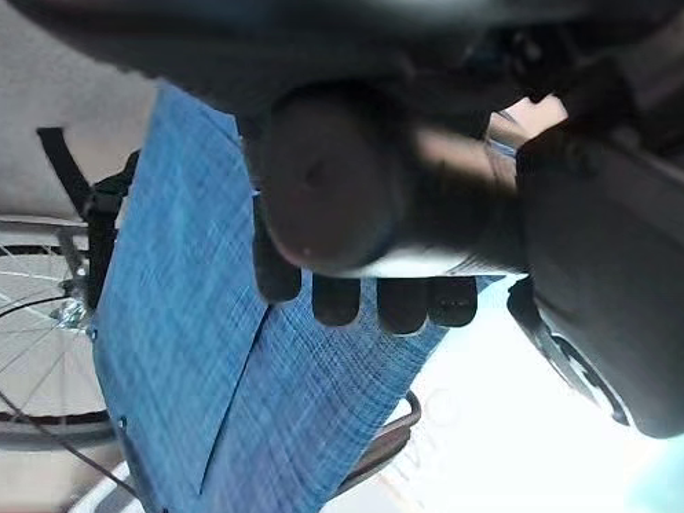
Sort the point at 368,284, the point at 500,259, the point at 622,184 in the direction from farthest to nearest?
the point at 368,284
the point at 500,259
the point at 622,184

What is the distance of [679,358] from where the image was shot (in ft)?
0.168

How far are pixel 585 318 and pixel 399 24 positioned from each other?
0.050m

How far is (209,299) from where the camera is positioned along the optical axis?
1.004 feet

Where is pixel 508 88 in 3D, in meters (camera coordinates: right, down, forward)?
(0.026, -0.026, 0.063)

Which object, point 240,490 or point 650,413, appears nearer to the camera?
point 650,413

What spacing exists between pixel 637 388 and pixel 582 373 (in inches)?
0.42

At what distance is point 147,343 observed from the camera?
390 millimetres

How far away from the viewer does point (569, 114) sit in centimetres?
6.0

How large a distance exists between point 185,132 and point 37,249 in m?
0.542

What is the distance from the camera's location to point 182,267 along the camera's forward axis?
340 mm

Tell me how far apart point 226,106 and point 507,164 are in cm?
5.1

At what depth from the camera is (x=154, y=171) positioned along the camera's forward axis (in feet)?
1.266

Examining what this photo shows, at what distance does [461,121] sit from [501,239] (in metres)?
0.023

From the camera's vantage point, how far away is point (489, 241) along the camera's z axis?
0.244 ft

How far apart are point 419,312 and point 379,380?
6.7 cm

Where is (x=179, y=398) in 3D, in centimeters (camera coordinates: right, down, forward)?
(-12.6, 11.1, 34.0)

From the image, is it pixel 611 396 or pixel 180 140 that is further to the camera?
pixel 180 140

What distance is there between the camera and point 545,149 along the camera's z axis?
0.194 ft

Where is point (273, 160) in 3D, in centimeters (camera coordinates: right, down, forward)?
(-1.1, -1.6, 7.1)

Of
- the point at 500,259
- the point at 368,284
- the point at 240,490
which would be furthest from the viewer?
the point at 240,490

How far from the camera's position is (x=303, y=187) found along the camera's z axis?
6.6 cm

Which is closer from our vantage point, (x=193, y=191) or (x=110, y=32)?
(x=110, y=32)
